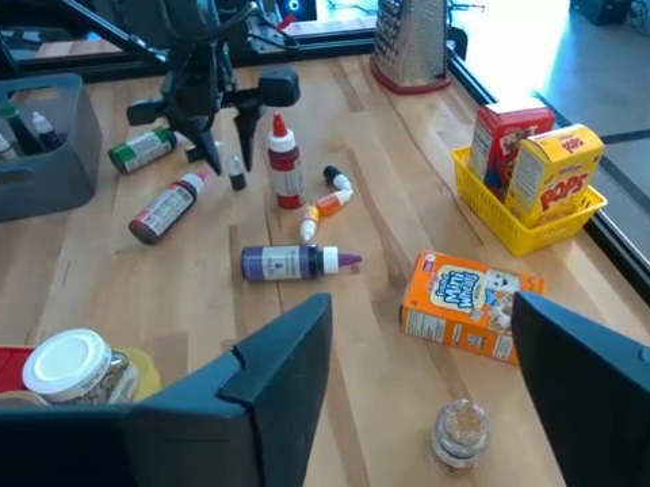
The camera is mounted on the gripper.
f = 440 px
In the OpenGL convention, where the camera looks down the negative z axis, which object has the more negative z value, the red-bodied bottle @ [286, 175] or the small jar @ [77, 372]? Answer in JSON.
=> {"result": "the red-bodied bottle"}
In a mirrored copy of the camera image, which side of the small jar @ [77, 372] would the red-bodied bottle @ [286, 175] appear on: left or right? Answer in JSON.
=> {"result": "left"}
Suppose the image is mirrored so that its top and bottom trade places. Is the orange box @ [457, 306] then on the right or left side? Answer in JSON.
=> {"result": "right"}
If you faced the camera, which of your ears, right or left, would be nearer to the orange box @ [457, 306]? Answer in JSON.
=> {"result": "left"}
Which appears later when sweeping across the photo from right to left, the small jar @ [77, 372] or the red-bodied bottle @ [286, 175]? Answer in JSON.
=> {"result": "the small jar"}
